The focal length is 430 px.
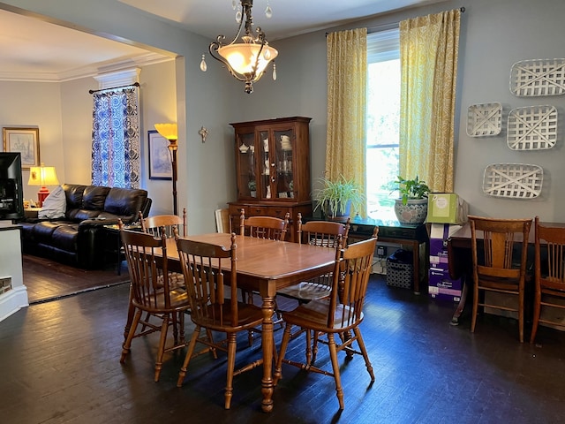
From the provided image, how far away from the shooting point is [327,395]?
97.7 inches

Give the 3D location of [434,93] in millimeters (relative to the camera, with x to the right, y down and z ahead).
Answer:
(1587, -1238, 4504)

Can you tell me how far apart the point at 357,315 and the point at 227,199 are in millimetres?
3846

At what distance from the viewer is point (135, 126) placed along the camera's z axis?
6.71m

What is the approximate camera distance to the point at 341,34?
514cm

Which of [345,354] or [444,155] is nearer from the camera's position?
[345,354]

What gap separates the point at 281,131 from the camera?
535 cm

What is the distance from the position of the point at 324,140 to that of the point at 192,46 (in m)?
2.02

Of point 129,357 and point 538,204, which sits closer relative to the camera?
point 129,357

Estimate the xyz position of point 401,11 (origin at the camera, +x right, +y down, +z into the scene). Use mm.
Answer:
(1306, -2200, 4754)

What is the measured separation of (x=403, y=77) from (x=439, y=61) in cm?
39

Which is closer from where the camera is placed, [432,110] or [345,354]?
[345,354]

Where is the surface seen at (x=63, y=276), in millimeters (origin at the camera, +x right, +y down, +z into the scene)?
(-2618, 774, 5156)

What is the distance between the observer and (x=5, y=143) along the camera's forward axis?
7.57 meters

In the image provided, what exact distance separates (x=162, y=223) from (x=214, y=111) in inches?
103

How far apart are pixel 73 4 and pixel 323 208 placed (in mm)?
3308

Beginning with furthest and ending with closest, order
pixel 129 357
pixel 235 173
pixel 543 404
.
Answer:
pixel 235 173 > pixel 129 357 > pixel 543 404

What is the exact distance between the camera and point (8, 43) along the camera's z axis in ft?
19.2

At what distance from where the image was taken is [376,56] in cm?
503

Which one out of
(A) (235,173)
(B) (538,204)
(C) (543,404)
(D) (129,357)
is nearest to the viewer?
(C) (543,404)

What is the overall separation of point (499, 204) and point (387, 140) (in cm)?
141

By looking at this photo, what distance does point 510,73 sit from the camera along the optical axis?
4.16m

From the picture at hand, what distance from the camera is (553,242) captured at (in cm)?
304
